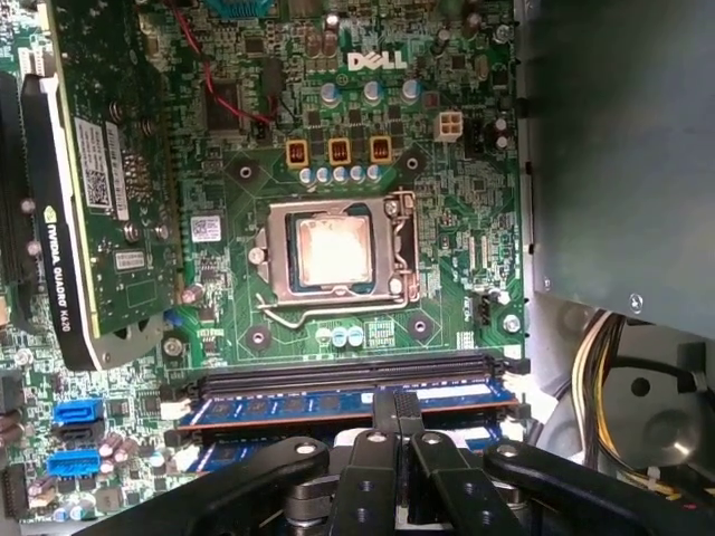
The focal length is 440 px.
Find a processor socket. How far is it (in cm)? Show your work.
Location: (329, 251)
Edge pixels: (254, 263), (415, 248)
Apparent size = √((415 − 254)² + (263 − 248)²) = 162 px
Real size ≈ 7.3 cm
Distance from the camera = focal length × real size ÷ apparent size = 440 × 7.3 ÷ 162 = 19.8 cm
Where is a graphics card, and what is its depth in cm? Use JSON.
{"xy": [102, 168], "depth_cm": 13.7}
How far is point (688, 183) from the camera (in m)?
0.118
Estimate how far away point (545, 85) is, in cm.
19.3
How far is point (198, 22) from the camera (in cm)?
19.1
